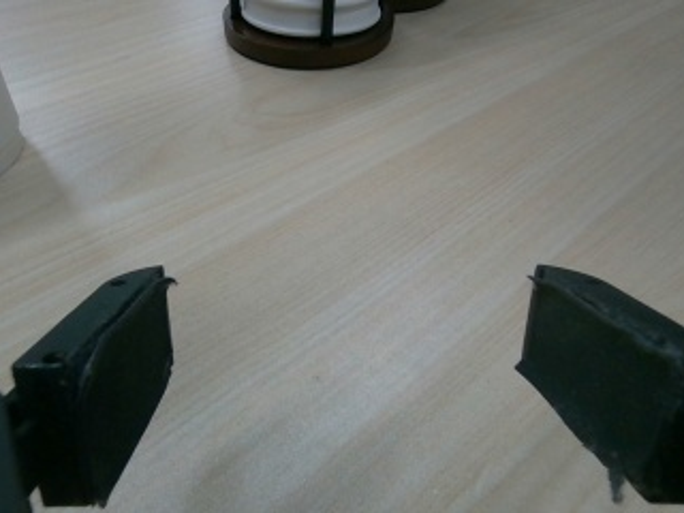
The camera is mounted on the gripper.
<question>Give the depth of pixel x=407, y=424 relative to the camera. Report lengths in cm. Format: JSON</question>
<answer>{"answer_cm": 13.1}</answer>
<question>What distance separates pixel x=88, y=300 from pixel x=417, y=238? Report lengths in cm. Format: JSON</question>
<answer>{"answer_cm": 12.7}</answer>
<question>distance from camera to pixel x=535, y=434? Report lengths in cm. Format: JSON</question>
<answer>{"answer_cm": 13.1}</answer>
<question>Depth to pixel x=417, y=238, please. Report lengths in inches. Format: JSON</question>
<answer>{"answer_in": 7.1}</answer>
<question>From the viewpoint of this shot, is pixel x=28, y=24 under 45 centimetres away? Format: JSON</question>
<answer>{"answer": true}</answer>
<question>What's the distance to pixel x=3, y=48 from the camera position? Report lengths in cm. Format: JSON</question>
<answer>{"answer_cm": 26.7}</answer>
